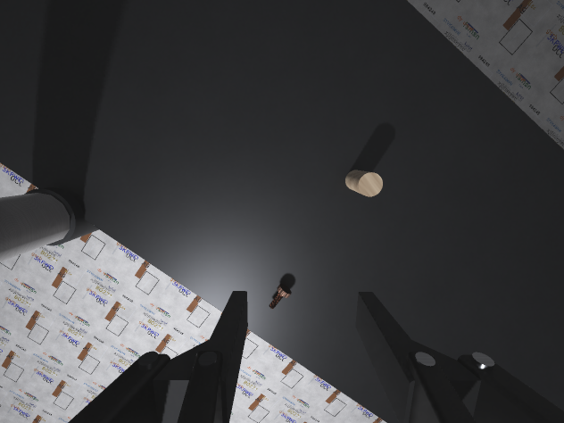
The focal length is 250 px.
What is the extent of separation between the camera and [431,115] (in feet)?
1.159

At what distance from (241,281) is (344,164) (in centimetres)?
25.2

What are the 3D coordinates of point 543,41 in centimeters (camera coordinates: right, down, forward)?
(110.5, -71.7, 103.2)

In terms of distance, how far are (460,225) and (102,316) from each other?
1.675 m

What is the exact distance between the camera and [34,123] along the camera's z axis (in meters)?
0.365

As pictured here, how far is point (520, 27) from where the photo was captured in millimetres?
1023

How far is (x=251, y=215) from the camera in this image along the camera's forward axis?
1.275 ft

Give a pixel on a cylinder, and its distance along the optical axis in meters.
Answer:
[364, 182], 0.307 meters

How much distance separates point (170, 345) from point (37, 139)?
1346 millimetres

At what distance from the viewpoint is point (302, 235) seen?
0.394 metres

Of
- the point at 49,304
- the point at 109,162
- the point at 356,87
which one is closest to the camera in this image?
the point at 356,87

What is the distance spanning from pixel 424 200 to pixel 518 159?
0.145 meters

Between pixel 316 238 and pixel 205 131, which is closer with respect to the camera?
pixel 205 131

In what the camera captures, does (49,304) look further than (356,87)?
Yes

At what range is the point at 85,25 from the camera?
0.337m

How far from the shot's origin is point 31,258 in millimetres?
1279

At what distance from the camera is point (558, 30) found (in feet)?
3.357

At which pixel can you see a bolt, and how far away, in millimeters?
(282, 292), 390 millimeters

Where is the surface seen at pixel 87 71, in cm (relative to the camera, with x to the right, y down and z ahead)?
(-27.6, -19.8, 34.9)
